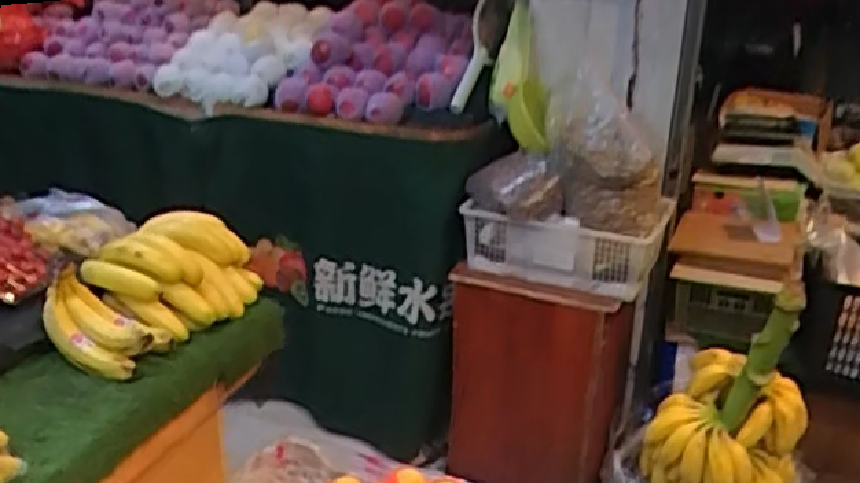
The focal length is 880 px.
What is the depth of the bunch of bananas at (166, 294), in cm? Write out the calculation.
Edge pixels: (54, 346), (243, 241)
True size: about 34.9 cm
Size in pixels = sqrt((243 - 54)^2 + (346 - 241)^2) = 216 px
Depth = focal length * true size / size in pixels = 880 * 34.9 / 216 = 142.2 cm
